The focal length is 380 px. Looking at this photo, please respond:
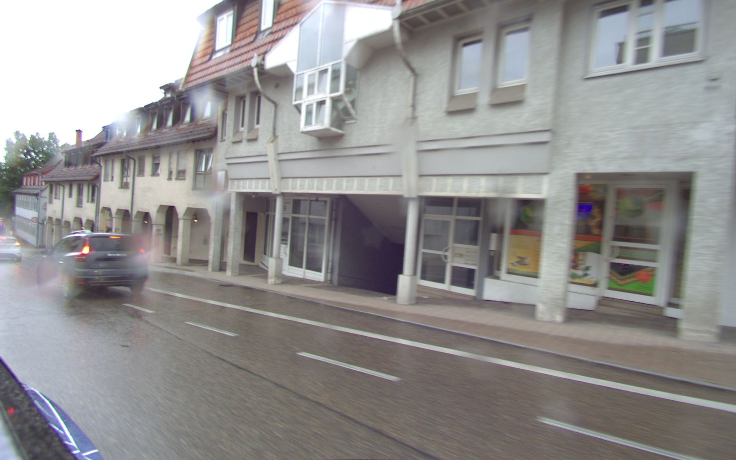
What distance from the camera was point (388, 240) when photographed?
16079 millimetres

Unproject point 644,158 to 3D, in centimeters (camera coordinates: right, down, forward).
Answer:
(480, -116, 649)

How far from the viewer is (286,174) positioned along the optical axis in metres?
12.7

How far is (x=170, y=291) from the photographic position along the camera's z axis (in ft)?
36.4

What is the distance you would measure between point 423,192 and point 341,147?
116 inches

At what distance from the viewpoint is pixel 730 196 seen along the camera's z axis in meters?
5.79

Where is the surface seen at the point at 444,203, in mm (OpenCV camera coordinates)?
(2725, -819, 12730)

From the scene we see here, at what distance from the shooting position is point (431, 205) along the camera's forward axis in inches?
473

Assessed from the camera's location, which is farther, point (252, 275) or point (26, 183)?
point (26, 183)

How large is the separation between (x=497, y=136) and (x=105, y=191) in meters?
30.1

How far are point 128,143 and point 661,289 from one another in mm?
29049

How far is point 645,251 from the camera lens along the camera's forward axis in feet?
26.5

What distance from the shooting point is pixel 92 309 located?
7.98 meters

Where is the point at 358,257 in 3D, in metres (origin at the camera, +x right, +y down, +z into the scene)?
(-0.13, 1.09, 14.70)

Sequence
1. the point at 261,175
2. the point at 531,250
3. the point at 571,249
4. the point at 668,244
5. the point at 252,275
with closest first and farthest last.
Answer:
the point at 571,249 → the point at 668,244 → the point at 531,250 → the point at 261,175 → the point at 252,275

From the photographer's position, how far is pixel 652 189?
8.02 m

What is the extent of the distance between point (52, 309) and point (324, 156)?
7.31 meters

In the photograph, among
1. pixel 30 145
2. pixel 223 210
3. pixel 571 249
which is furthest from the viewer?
pixel 30 145

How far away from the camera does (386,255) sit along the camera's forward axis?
16058mm

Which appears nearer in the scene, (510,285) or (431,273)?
(510,285)

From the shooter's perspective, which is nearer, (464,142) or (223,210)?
(464,142)

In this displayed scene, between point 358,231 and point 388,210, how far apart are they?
1.57m

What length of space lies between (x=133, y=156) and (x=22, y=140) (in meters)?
53.6
